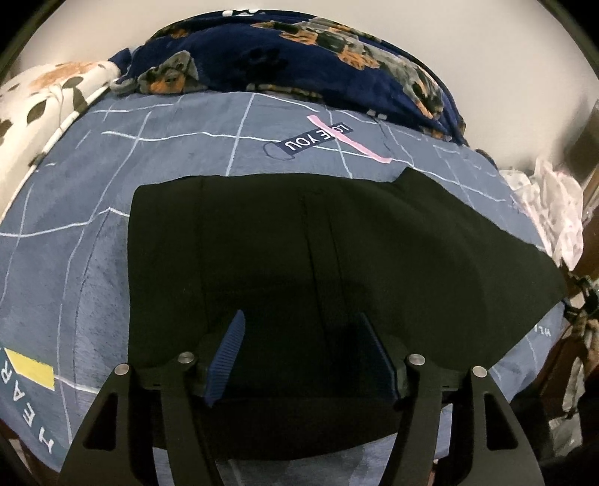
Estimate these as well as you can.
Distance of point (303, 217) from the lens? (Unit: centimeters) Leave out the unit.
15.4
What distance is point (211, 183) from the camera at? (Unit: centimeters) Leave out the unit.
15.2
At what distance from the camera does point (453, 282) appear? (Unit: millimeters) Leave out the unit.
173
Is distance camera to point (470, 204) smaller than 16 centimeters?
No.
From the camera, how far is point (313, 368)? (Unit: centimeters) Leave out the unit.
11.2
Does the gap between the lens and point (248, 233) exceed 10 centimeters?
Yes.
